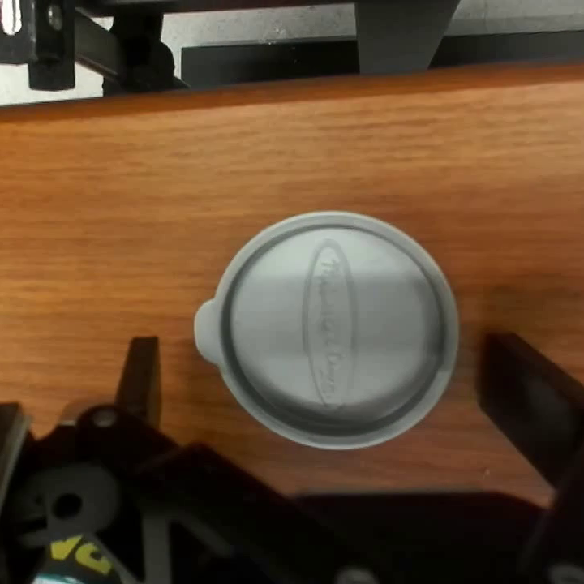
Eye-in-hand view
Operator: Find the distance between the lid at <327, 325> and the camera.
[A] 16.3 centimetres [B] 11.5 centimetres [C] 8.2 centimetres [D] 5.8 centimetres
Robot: A
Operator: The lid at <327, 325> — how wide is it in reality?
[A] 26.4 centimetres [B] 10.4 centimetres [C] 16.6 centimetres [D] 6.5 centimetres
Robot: D
